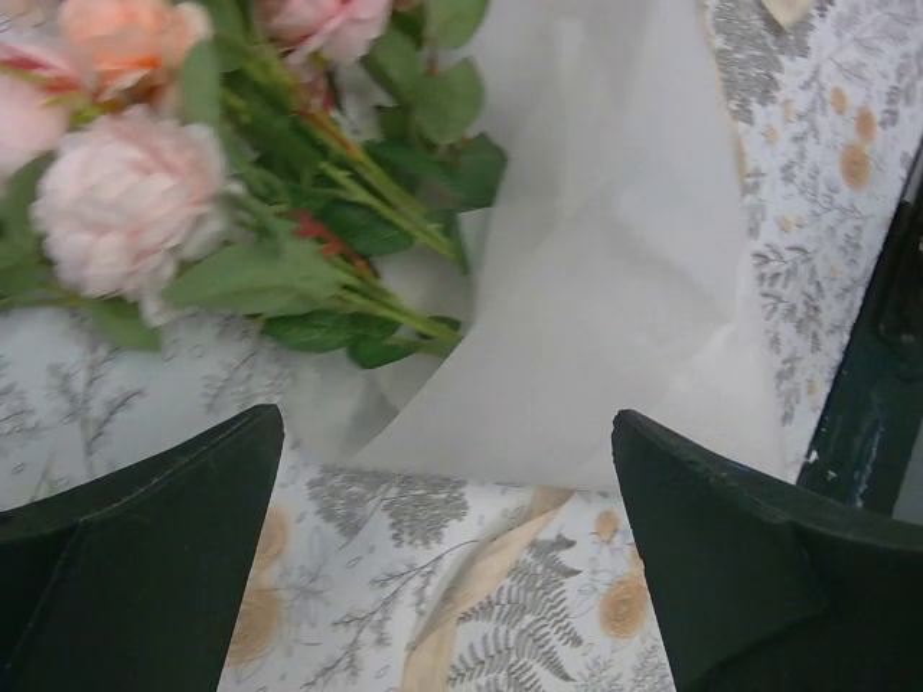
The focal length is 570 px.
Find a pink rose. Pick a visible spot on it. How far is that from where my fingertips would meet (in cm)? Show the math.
Where the fingertips would meet: pixel (444, 419), depth ≈ 14.9 cm
Pink rose: pixel (126, 209), depth ≈ 17.8 cm
Ahead = object depth - fingertip depth = 17.8 - 14.9 = 2.9 cm
Right of the fingertips ≈ -10.2 cm
Down from the fingertips ≈ -6.3 cm
Distance = √(ahead² + right² + down²) = √(2.9² + (-10.2)² + (-6.3)²) = 12.3 cm
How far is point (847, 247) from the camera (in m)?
0.464
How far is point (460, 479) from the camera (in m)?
0.316
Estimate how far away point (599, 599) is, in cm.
35.5
